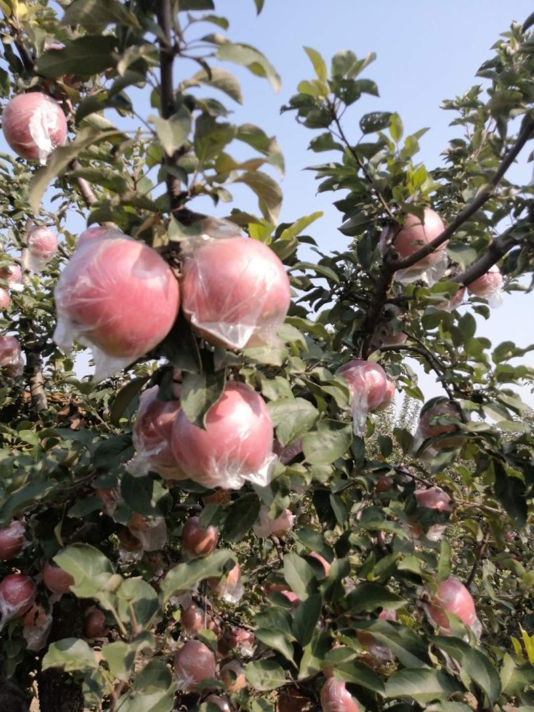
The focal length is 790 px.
Teleop here, how wide is the transparent plastic wrapper at 115,301 so I can set the jaws?

10.2 centimeters

please estimate depth for the green leaf at 64,161

56.0 centimeters

how wide the pink apple at 234,291 is?

8.4 centimeters

How far away from the viewer does the transparent plastic wrapper at 115,301 sit?

53.9 centimeters

